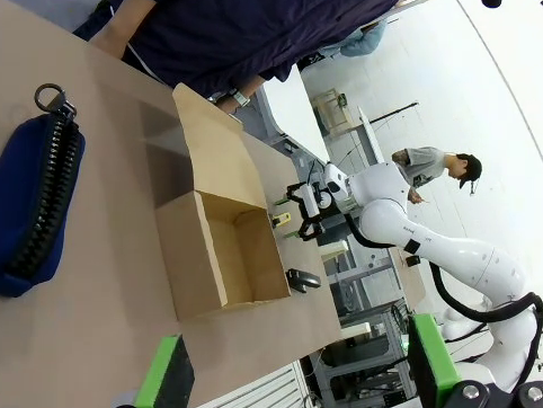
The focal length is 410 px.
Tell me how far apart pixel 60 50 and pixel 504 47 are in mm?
4416

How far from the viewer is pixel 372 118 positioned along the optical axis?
425.5 centimetres

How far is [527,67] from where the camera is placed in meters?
3.52

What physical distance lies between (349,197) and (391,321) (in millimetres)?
1807

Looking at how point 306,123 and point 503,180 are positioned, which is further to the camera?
point 503,180

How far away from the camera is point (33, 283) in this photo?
1.163 ft

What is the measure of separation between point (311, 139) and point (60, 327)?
4.422 ft

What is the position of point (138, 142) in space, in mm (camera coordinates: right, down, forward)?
(-227, -105, 664)

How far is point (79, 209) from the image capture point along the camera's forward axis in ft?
1.64

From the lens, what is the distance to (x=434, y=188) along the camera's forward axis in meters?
3.86

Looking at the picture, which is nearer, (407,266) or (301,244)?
(301,244)

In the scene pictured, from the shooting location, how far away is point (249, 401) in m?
0.88

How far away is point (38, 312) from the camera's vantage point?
0.39 m

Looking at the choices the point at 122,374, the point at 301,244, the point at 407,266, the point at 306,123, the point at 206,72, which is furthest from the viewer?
the point at 407,266

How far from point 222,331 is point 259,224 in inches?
9.37

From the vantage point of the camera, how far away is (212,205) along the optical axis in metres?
0.71

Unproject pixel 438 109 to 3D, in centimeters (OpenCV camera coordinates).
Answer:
(172.7, -99.0, 392.8)

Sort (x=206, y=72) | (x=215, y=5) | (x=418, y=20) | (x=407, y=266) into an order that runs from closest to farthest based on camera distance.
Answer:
(x=215, y=5)
(x=206, y=72)
(x=407, y=266)
(x=418, y=20)

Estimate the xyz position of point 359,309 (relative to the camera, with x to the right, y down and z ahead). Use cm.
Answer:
(75.2, 89.9, 335.6)

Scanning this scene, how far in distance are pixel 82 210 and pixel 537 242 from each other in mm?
3951

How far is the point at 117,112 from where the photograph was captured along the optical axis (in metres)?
0.64

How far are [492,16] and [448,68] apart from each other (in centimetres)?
86.3

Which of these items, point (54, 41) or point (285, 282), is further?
point (285, 282)
